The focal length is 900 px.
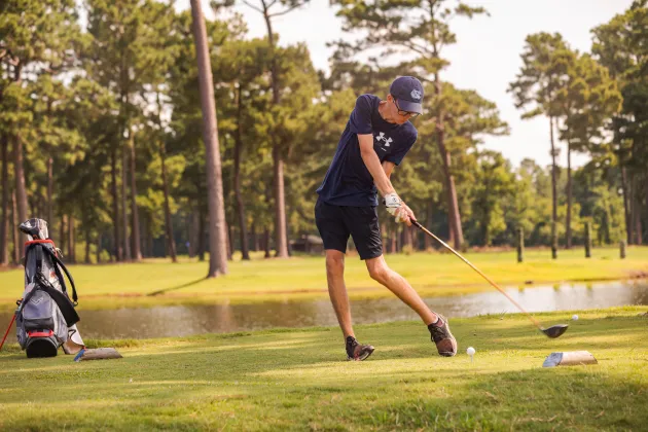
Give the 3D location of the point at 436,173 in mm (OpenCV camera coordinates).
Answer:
(9965, -3777, 79438)

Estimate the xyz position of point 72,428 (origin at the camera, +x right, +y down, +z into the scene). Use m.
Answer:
(-1.33, 1.13, 4.77)

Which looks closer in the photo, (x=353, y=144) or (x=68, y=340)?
(x=353, y=144)

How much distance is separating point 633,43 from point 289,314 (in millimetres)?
34928

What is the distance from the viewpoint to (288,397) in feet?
17.6

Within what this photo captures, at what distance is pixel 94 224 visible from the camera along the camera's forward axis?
2936 inches

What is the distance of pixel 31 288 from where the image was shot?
9.78 meters

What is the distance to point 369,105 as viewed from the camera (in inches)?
309

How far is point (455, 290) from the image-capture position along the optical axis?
2831cm

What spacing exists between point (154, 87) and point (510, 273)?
33.9 m

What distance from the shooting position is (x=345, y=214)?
310 inches

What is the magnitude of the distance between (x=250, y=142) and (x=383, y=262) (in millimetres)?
46037

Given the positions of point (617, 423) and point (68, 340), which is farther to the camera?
point (68, 340)

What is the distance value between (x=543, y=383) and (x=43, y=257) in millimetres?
6321

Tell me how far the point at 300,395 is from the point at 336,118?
48701 mm

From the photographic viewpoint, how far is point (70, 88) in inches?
1973

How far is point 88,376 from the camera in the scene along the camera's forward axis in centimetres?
699

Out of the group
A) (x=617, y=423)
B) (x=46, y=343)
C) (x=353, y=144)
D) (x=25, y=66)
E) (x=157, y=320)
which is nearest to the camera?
(x=617, y=423)

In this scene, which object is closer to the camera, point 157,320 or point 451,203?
point 157,320

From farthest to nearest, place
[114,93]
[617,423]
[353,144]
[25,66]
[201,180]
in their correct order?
[201,180] > [114,93] > [25,66] > [353,144] > [617,423]

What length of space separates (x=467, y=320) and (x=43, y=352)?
5575mm

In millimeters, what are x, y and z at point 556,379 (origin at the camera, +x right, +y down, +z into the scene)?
(1438, 1006, 5543)

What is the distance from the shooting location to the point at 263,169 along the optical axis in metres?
73.8
